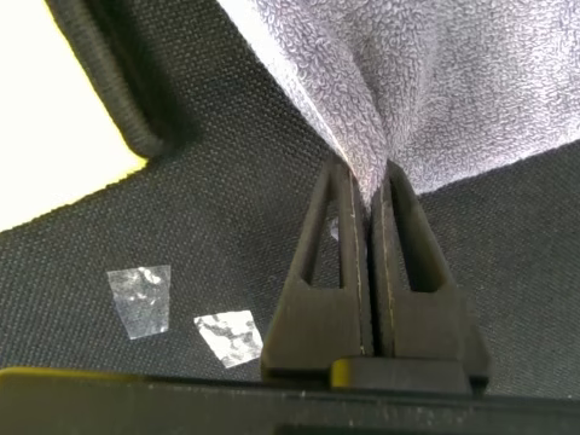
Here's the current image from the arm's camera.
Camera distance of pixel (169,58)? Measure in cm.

It's roughly 10.7 cm from the lens.

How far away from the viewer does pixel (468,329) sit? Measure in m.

0.080 m.

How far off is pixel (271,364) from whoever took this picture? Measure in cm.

Maybe 7.8 cm.

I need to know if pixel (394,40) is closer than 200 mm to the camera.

yes

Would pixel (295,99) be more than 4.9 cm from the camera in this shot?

yes

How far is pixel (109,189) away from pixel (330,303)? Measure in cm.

It comes to 7.3 cm.

